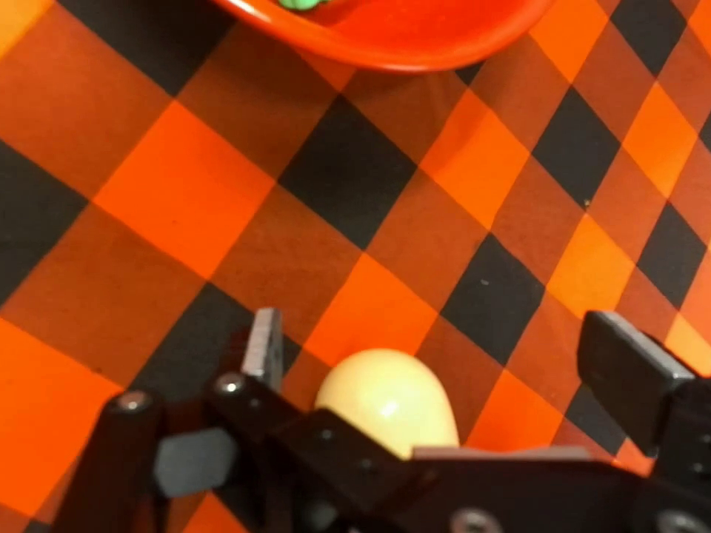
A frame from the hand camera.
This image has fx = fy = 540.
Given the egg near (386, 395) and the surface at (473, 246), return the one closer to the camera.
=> egg near (386, 395)
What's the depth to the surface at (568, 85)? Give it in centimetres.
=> 24
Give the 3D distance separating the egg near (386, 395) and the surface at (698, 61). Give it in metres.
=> 0.25
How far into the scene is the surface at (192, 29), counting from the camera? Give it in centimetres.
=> 17
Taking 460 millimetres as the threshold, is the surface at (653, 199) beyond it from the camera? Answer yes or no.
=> No.
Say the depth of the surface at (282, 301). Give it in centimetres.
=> 18
